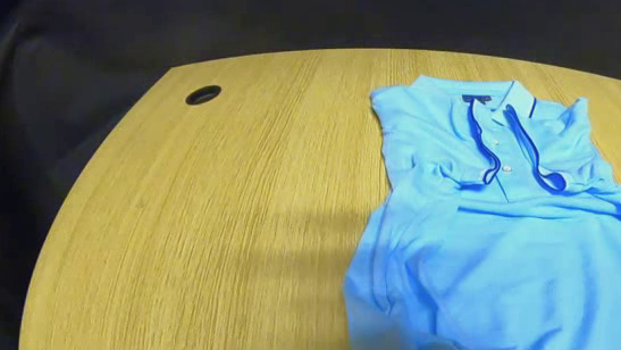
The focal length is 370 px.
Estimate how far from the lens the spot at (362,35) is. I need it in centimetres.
58.3
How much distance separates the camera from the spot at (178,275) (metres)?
0.304
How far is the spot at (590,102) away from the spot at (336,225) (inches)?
18.5
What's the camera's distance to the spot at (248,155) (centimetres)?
41.9
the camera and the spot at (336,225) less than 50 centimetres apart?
yes
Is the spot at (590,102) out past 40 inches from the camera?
no
